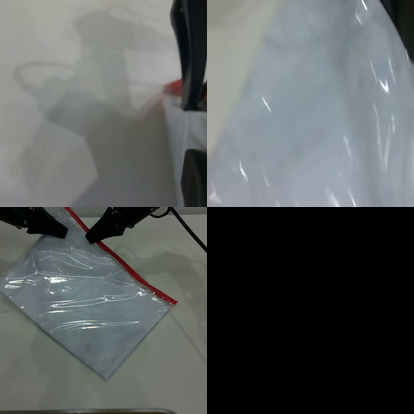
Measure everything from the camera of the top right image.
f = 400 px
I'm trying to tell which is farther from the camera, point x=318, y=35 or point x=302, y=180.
point x=318, y=35

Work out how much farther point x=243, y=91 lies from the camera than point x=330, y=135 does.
roughly 0.052 m

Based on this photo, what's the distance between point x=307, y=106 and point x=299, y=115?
roughly 0.009 m

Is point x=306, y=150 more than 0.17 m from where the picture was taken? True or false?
true

